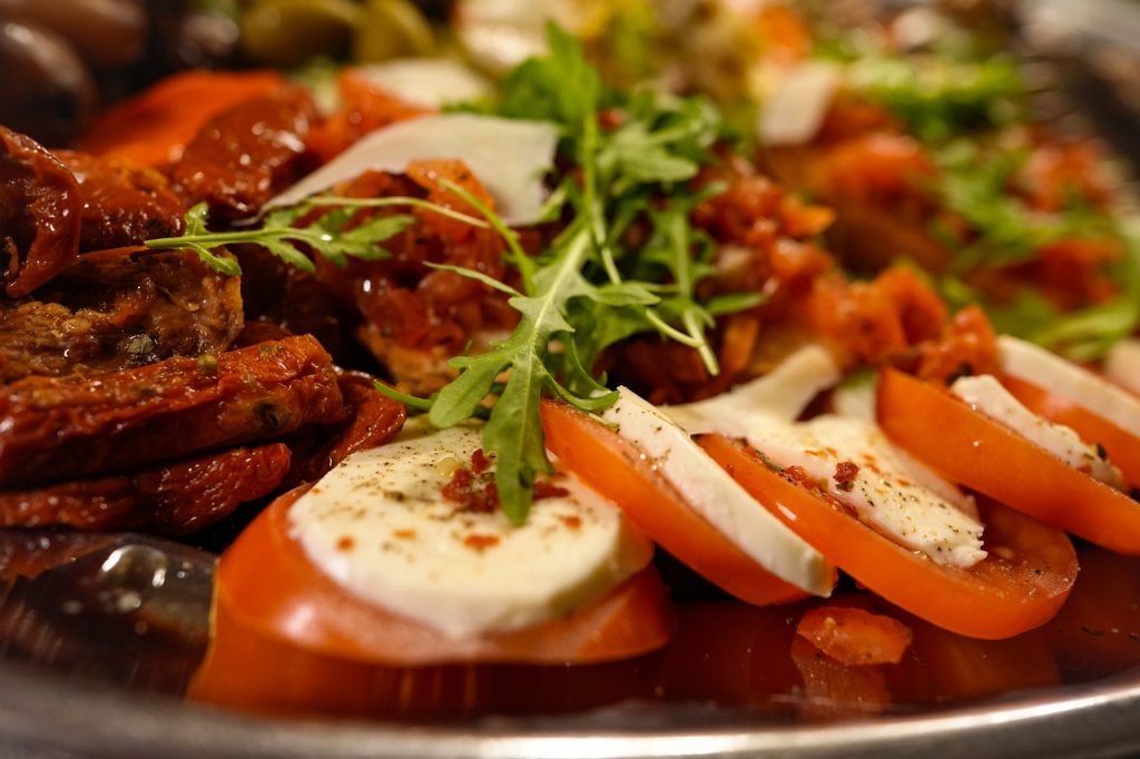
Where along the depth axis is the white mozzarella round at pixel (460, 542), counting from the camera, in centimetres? 17.8
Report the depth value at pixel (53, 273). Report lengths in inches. 7.8
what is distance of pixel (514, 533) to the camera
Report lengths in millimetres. 181
